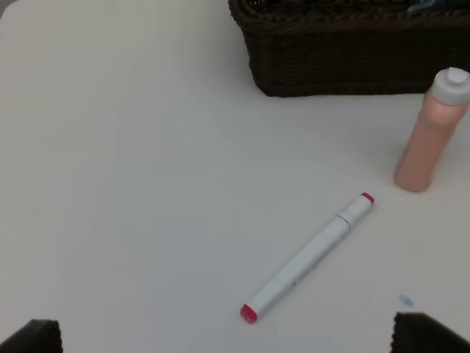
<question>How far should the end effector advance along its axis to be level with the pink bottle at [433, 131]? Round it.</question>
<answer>Around 26 centimetres.</answer>
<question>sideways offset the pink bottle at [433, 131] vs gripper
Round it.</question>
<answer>Right: 16 centimetres.</answer>
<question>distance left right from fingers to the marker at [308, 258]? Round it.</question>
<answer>Right: 7 centimetres.</answer>
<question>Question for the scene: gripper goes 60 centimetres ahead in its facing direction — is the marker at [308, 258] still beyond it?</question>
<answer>No.</answer>
